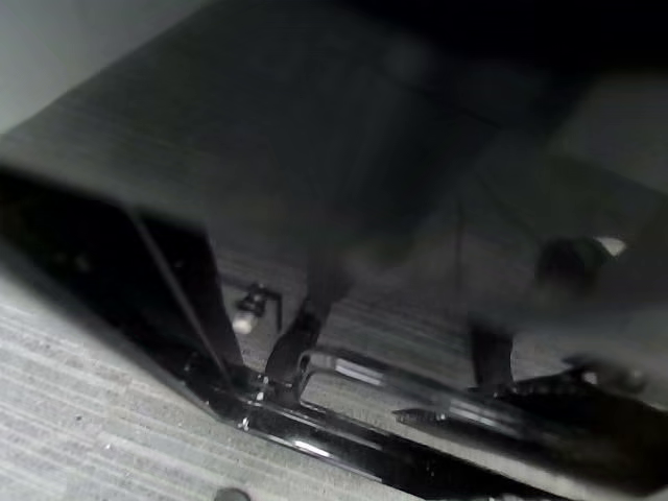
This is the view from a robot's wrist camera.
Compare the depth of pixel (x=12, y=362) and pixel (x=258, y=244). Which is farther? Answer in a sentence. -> Pixel (x=12, y=362) is deeper.
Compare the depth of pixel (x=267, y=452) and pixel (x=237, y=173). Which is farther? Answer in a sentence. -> Pixel (x=267, y=452) is deeper.
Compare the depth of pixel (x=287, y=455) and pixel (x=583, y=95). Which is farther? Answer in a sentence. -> Pixel (x=287, y=455) is deeper.
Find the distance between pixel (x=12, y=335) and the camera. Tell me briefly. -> Around 56.9 cm.
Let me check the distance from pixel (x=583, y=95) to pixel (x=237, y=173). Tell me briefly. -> About 17.5 cm.
